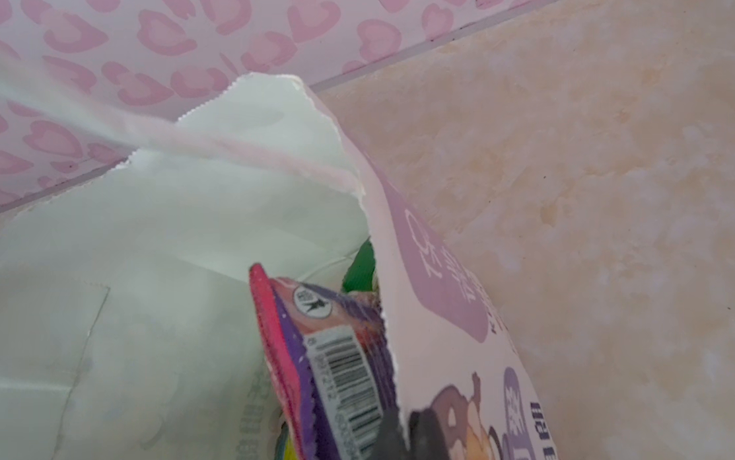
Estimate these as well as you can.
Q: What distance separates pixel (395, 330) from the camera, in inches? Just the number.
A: 3.8
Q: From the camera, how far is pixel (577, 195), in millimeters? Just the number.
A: 368
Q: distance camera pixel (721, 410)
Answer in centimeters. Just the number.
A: 27.3
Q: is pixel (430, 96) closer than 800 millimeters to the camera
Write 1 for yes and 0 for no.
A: 1
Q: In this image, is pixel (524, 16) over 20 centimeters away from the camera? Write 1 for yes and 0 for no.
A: 1
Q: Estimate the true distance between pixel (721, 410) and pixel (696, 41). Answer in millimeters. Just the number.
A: 302
